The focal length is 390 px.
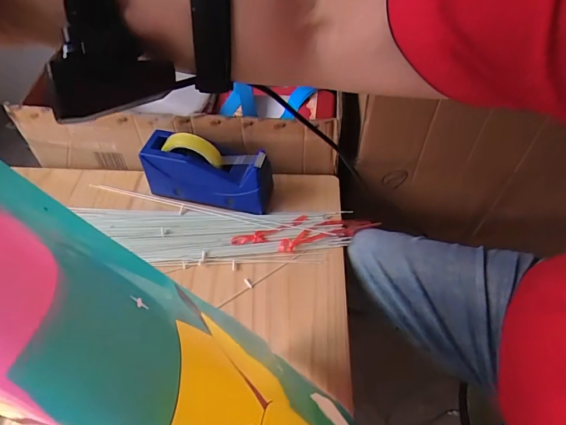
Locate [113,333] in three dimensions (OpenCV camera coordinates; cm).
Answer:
(-9.0, 6.5, 20.9)

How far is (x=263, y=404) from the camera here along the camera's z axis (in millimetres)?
257

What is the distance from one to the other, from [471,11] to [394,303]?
45.9 cm

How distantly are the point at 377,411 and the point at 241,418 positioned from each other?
2.733ft

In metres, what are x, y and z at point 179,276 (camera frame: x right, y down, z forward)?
(-0.154, 0.096, 0.585)

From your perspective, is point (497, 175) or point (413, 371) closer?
point (497, 175)

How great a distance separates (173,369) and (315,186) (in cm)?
50.7

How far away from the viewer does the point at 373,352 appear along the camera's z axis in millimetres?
1004

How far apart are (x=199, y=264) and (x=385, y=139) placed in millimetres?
373

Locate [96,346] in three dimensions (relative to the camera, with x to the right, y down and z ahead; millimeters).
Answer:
(-95, 68, 199)

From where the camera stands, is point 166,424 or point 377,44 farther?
point 377,44

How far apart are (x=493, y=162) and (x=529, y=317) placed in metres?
0.395

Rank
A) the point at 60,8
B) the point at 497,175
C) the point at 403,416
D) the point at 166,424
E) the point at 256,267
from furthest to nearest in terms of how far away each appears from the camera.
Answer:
the point at 403,416 > the point at 497,175 > the point at 256,267 > the point at 60,8 > the point at 166,424

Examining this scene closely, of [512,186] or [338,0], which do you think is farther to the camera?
[512,186]

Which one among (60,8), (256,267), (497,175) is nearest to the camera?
(60,8)

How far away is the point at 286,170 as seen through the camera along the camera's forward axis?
0.713m

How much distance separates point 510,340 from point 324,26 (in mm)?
389

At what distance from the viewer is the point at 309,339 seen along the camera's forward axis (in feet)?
1.715

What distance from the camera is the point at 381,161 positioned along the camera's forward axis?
0.718 metres

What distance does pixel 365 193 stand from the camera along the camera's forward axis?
78.5 centimetres

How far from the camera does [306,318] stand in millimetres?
544

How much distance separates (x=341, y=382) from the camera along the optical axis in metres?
0.493

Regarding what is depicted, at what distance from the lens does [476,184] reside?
765mm
